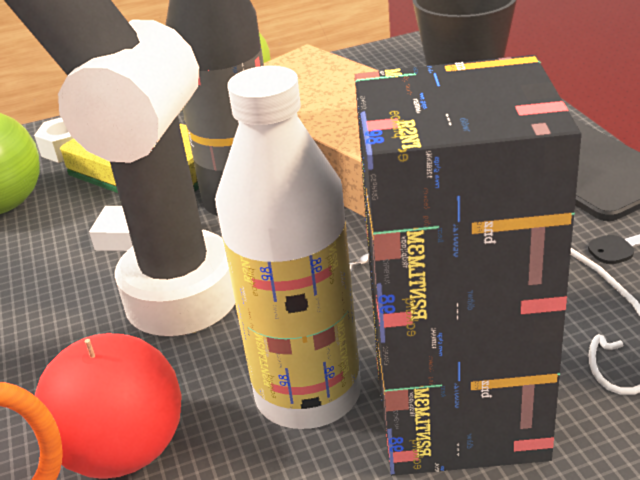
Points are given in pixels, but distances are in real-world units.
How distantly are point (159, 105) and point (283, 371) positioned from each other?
14.8 cm

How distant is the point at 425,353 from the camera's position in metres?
0.38

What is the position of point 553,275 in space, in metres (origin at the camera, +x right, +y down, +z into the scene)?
(0.096, 0.015, 0.356)

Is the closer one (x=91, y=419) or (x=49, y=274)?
(x=91, y=419)

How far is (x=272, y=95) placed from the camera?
0.36m

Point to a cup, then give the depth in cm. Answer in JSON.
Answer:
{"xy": [463, 30], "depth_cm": 70.0}

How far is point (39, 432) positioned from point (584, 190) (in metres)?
0.39

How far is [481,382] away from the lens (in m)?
0.39

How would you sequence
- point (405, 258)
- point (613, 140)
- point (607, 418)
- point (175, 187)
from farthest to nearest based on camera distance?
point (613, 140) > point (175, 187) > point (607, 418) > point (405, 258)

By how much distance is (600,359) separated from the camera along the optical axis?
477 mm

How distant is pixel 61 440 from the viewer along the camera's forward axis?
407 millimetres

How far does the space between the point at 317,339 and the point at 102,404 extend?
0.346ft

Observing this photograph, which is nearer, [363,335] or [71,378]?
[71,378]

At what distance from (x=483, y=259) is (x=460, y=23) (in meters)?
0.39

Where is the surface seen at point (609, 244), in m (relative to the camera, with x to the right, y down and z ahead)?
(0.184, 0.003, 0.553)

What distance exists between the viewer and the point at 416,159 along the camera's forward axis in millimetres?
322

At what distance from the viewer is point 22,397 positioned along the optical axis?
370 millimetres

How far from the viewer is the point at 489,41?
0.71 meters
